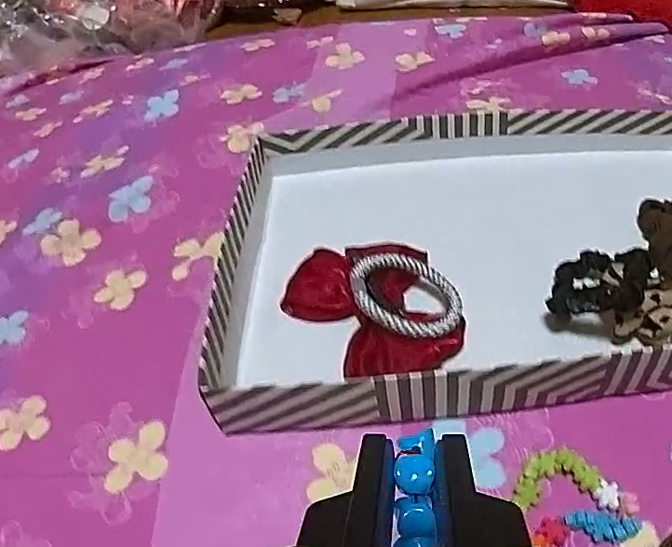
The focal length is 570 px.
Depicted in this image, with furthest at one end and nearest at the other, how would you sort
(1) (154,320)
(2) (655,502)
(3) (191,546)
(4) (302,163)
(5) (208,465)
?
1. (4) (302,163)
2. (1) (154,320)
3. (5) (208,465)
4. (3) (191,546)
5. (2) (655,502)

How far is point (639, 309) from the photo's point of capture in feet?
0.812

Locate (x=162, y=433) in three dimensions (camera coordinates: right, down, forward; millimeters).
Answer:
(-87, 77, 266)

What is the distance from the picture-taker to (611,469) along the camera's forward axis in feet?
0.701

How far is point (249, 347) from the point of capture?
0.976ft

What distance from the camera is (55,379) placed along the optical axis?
30.4cm

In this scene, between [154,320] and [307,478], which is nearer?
[307,478]

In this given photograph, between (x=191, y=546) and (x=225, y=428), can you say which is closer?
(x=191, y=546)

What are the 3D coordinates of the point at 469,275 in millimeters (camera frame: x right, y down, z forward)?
(74, 1, 313)

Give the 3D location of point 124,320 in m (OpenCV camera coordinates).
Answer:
(-0.130, 0.027, 0.332)

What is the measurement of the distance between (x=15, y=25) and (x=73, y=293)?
624 mm

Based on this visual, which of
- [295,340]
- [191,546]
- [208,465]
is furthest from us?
[295,340]

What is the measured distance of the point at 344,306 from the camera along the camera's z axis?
11.71 inches

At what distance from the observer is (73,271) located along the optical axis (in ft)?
1.231

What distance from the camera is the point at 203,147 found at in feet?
1.558

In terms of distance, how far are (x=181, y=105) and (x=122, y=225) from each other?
0.654 feet

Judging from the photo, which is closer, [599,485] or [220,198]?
[599,485]

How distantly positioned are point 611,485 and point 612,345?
8.2 cm

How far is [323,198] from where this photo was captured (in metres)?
0.386

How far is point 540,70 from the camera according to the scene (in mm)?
516

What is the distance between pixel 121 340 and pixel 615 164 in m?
0.353

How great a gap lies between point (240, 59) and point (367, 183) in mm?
343

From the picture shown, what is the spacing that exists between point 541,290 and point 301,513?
173 millimetres
